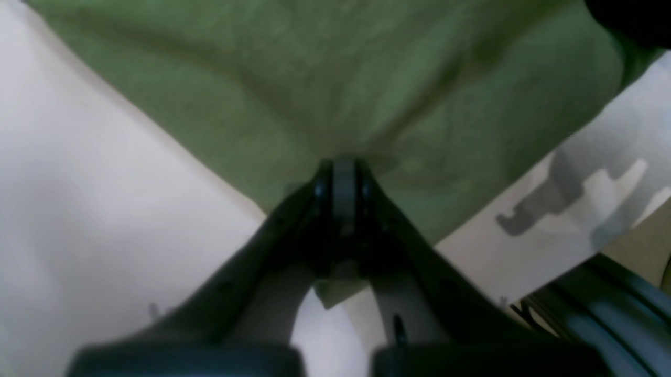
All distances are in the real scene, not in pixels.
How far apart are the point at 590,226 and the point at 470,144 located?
75 millimetres

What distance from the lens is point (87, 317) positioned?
0.452 feet

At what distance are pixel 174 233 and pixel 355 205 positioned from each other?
8.7 cm

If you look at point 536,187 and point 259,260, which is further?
point 536,187

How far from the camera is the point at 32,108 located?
0.356 feet

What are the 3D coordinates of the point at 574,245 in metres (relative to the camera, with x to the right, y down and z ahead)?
(0.116, 0.027, 0.140)

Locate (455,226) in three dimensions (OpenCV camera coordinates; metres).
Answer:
(0.055, 0.017, 0.138)

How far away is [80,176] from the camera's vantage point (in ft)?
0.386

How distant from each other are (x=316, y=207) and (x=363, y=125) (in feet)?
0.159

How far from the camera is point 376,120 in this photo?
0.404 feet

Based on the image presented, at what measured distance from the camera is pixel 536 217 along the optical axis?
0.137 meters

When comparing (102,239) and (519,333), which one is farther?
(102,239)

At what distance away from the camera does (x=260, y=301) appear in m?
0.063

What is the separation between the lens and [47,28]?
0.103 metres

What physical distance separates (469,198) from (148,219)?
0.146 m

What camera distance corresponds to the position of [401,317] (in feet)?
0.244

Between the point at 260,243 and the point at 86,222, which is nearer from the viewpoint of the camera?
the point at 260,243
